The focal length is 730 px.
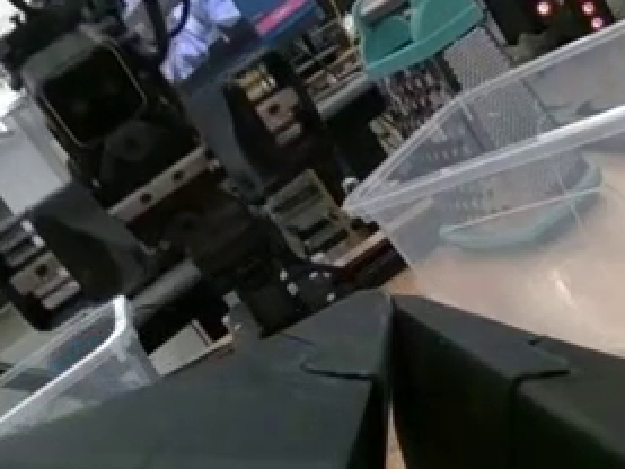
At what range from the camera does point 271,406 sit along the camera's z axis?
62 millimetres

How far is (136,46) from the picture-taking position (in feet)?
1.236

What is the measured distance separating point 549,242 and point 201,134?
20.4 centimetres

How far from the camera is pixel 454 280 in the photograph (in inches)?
19.31

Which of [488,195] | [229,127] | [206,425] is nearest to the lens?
[206,425]

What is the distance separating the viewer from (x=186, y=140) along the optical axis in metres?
0.375

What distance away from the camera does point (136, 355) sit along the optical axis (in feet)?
1.888

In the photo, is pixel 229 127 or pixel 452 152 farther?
pixel 452 152

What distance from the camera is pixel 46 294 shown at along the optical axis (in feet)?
1.211

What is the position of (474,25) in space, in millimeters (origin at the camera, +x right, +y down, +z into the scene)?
(137, -176, 608)

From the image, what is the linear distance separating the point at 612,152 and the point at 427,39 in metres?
0.277

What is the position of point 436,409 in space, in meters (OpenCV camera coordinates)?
(0.015, 0.021, 0.091)

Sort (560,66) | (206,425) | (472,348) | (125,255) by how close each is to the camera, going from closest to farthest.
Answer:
(206,425) → (472,348) → (125,255) → (560,66)

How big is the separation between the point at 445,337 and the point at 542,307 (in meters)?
0.393

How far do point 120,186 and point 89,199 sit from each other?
0.099ft

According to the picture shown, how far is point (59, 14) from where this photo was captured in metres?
0.401

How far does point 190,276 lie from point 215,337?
9.5cm

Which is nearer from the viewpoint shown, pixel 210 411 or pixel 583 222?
pixel 210 411

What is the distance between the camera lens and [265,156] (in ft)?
1.253

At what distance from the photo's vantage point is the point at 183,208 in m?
0.384

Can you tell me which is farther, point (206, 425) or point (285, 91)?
point (285, 91)

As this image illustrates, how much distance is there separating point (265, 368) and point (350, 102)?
3.871ft

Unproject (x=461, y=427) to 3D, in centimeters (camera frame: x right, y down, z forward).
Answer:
(1.7, 2.2, 8.4)
